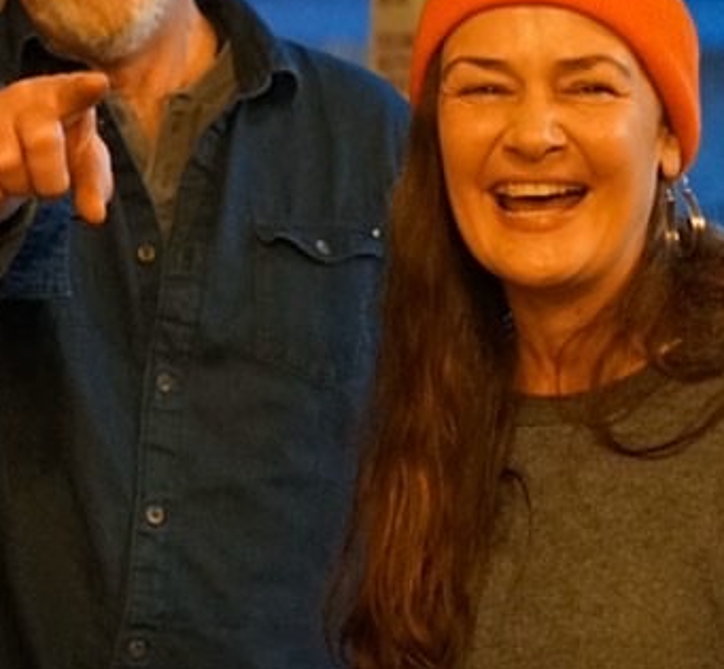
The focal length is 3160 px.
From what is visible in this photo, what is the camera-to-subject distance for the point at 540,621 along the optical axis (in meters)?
2.30

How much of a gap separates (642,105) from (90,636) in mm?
853

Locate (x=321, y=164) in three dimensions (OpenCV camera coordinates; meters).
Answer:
(-0.04, -0.16, 3.04)

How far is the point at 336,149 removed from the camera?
3059mm

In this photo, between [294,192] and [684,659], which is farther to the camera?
[294,192]

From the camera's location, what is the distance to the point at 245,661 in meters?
2.88

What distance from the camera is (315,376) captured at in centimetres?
296

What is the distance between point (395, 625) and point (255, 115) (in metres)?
0.82

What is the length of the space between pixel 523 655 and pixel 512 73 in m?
0.42

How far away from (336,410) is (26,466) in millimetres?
294

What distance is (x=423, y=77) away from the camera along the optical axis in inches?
94.7

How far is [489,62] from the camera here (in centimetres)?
229

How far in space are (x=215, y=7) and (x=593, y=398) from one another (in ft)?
2.98

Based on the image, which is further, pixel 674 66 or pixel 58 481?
pixel 58 481

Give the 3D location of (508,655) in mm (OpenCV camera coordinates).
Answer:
(106, 233, 2302)

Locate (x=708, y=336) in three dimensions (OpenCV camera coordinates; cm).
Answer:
(25, 0, 230)

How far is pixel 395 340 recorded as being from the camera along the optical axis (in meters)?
2.45

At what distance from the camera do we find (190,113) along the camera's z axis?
3.00m

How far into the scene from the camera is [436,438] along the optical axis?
2.39 meters

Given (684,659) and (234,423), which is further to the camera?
(234,423)

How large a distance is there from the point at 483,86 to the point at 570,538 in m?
0.34
